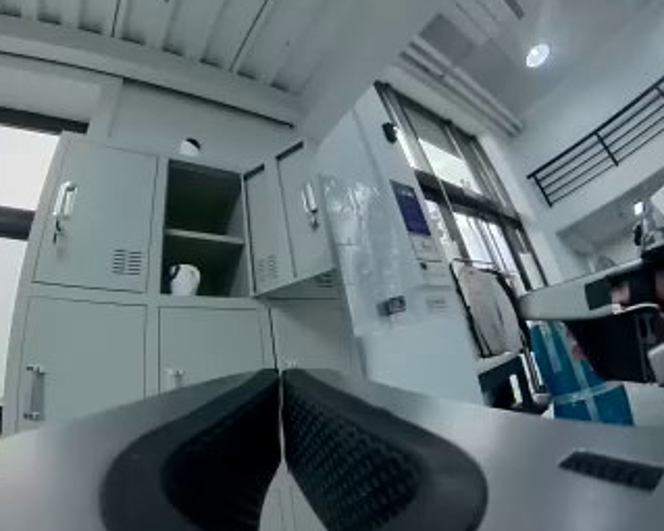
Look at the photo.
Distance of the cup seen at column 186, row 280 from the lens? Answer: 74.6 centimeters
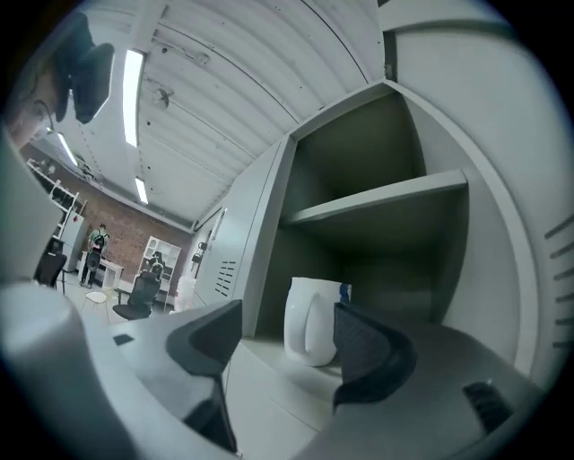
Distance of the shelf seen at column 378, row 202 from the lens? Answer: 14.5 centimeters
